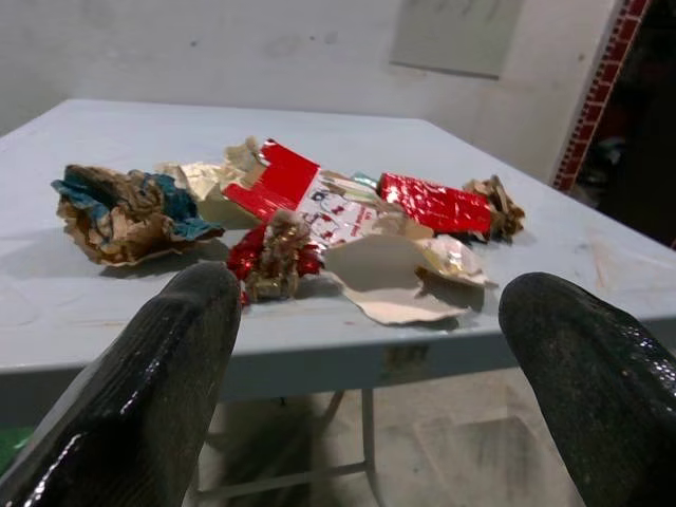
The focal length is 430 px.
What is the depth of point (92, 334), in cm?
24.6
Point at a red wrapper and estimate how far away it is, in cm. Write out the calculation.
Pixel: (442, 208)
Edges: (379, 192), (489, 222)
Size in pixels = sqrt((489 - 379)^2 + (222 - 192)^2) = 114 px
Physical size: about 11.2 cm
Distance = focal length * physical size / size in pixels = 430 * 11.2 / 114 = 42.2 cm
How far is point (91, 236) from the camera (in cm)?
29.0
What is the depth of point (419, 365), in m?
0.295
